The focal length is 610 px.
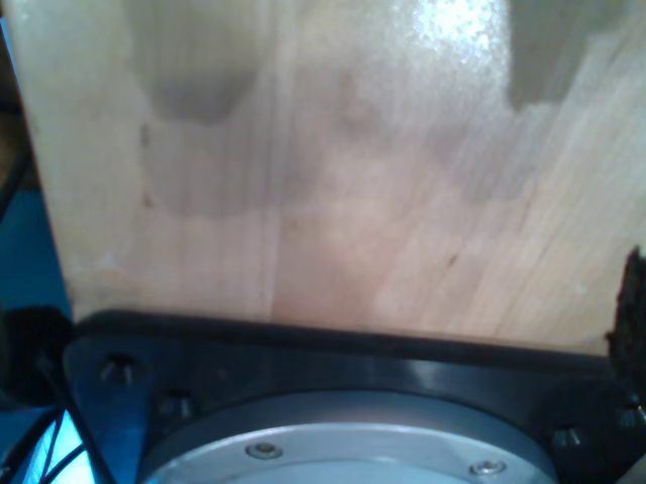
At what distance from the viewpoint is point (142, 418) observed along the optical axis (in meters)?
0.154

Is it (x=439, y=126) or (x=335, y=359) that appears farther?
(x=335, y=359)

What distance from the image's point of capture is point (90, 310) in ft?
0.446

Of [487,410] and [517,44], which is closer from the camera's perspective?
[517,44]

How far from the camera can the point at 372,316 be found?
13.6 centimetres

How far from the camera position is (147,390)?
0.146m

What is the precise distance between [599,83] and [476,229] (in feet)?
0.110

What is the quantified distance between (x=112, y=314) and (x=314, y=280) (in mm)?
46

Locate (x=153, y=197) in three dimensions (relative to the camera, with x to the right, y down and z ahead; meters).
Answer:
(-0.031, -0.009, 0.115)

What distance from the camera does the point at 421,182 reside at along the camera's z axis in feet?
0.366

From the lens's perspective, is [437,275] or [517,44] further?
[437,275]

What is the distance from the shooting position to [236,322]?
0.453ft

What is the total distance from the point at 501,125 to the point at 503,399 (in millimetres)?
74

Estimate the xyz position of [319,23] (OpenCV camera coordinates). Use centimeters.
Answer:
(0.0, -3.3, 9.2)

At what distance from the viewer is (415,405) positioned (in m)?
0.138

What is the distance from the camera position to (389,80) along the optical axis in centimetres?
9.8

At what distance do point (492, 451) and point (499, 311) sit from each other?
34 millimetres

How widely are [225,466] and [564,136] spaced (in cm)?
10.4

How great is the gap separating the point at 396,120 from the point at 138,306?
0.231 ft

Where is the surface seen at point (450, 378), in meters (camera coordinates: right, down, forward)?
(0.030, 0.031, 0.143)

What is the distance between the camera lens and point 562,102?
0.330 feet
